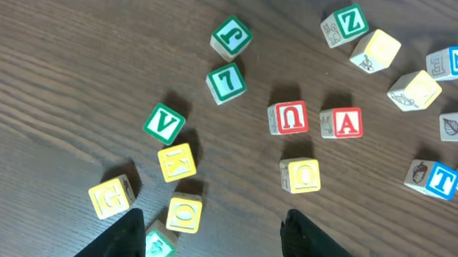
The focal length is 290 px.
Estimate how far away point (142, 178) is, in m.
0.30
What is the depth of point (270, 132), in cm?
30.8
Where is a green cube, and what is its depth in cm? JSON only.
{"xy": [165, 122], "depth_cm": 27.1}
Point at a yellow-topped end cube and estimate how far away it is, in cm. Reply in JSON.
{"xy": [300, 168], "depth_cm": 27.8}
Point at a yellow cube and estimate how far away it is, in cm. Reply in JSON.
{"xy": [175, 156], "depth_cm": 27.0}
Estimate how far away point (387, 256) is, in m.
0.31
